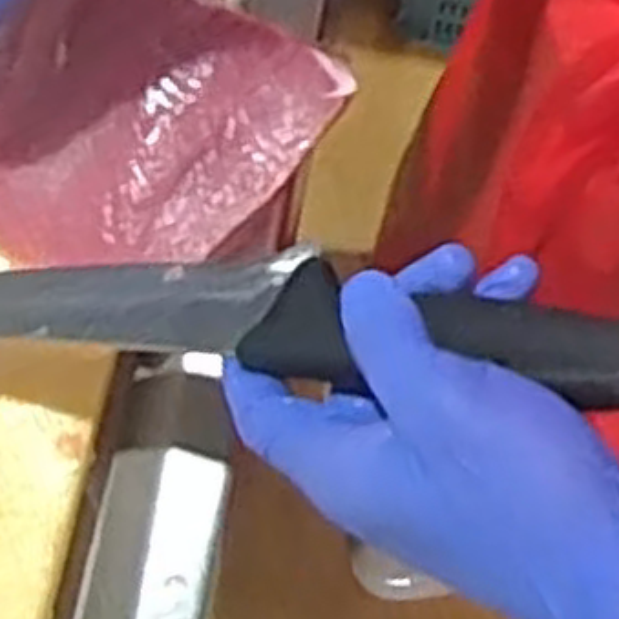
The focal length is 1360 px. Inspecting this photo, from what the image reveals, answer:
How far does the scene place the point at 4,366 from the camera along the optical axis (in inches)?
21.15

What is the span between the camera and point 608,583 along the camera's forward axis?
0.345m

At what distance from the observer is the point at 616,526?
344 millimetres

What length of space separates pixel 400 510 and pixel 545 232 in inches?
7.10

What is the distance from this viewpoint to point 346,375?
42.0 cm

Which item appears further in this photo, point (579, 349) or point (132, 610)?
point (132, 610)

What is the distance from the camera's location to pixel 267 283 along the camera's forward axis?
0.445 meters

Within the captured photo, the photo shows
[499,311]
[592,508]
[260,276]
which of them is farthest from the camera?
[260,276]

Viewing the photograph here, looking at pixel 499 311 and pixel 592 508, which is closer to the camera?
pixel 592 508

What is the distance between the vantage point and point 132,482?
54.9 centimetres

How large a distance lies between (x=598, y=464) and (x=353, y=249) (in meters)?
1.110

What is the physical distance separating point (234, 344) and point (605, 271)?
0.131 m

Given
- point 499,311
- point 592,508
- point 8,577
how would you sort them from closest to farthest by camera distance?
point 592,508, point 499,311, point 8,577

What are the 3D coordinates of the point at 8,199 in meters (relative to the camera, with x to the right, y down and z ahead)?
(-0.117, -0.042, 0.537)

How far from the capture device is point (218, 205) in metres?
0.528

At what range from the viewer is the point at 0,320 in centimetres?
49.0

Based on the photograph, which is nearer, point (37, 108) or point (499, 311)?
point (499, 311)

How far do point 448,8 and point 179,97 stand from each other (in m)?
0.930

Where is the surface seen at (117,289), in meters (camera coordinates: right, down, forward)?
(-0.066, -0.007, 0.470)

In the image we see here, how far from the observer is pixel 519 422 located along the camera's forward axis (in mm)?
351

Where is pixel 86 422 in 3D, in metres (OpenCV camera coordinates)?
(-0.087, 0.045, 0.534)

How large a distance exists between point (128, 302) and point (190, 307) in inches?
0.98

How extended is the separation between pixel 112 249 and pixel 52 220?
0.091ft
